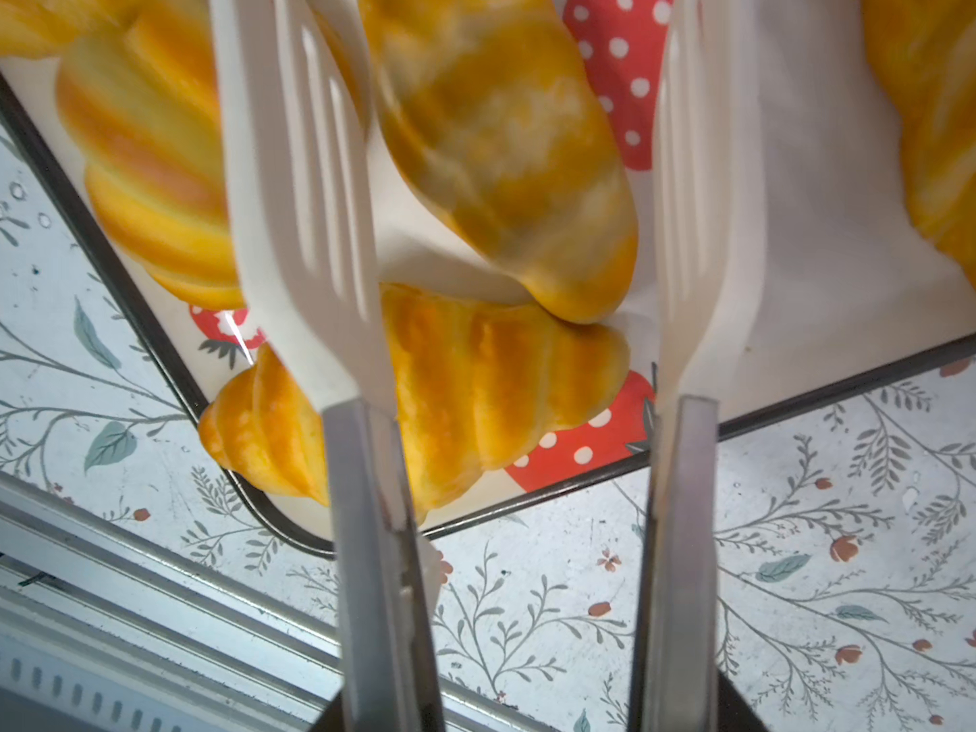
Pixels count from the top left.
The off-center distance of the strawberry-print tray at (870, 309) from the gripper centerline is 0.12 m right.
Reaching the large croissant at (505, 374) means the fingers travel 0.01 m left, 0.03 m up and 0.06 m forward.
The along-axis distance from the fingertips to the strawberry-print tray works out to 0.09 m.
